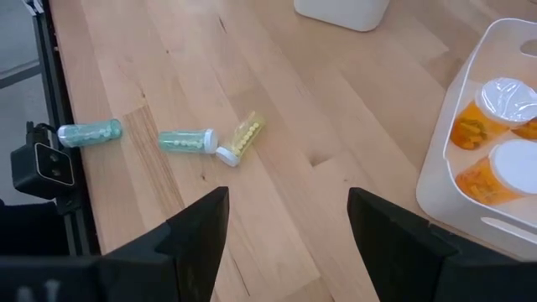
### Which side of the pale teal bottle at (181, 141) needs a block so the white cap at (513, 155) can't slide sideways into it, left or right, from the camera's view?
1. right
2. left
1

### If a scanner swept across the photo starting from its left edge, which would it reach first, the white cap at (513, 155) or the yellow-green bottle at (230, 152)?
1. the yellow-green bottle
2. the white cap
1

